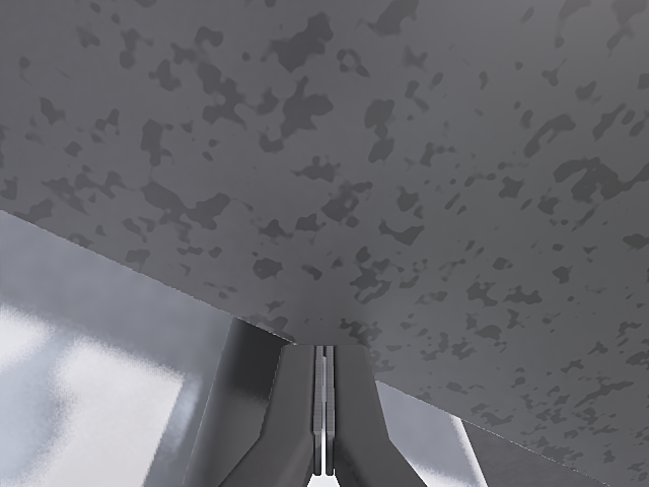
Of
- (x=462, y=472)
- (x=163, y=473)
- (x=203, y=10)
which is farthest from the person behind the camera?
(x=462, y=472)

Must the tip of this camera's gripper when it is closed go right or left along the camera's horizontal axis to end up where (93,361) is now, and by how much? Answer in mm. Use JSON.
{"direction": "left", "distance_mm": 257}

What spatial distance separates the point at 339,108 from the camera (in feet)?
0.233

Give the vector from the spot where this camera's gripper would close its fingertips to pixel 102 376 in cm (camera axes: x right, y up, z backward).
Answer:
(-24.2, -11.0, -28.5)

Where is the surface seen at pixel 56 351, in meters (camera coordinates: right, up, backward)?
(-0.288, -0.116, -0.382)

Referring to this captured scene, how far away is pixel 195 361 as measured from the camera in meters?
0.471

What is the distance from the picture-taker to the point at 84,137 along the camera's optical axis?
72mm

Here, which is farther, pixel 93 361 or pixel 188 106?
pixel 93 361

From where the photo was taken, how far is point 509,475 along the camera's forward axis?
5.819 ft

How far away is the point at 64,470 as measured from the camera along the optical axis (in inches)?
12.23

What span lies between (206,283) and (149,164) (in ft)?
0.103

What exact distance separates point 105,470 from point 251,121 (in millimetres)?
393

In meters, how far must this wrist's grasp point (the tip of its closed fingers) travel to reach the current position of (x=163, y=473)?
0.351

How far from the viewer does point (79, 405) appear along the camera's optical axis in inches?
14.00

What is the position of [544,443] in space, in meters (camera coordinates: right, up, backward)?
(0.078, -0.071, -0.127)

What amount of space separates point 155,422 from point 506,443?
178.5cm

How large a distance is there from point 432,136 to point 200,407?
448 millimetres

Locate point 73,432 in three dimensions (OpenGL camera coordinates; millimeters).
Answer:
(-236, -178, -335)

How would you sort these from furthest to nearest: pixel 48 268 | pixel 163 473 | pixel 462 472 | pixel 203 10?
1. pixel 462 472
2. pixel 48 268
3. pixel 163 473
4. pixel 203 10

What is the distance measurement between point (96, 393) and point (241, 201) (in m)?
0.403

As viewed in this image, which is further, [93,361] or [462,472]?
[462,472]

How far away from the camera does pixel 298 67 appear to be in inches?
2.65

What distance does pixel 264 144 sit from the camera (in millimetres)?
74

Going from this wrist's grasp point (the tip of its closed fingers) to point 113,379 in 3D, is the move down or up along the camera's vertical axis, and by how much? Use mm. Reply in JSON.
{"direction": "down", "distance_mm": 115}

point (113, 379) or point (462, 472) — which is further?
point (462, 472)

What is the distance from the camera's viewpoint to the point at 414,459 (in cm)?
56.1

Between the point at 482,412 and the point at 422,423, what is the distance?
600 millimetres
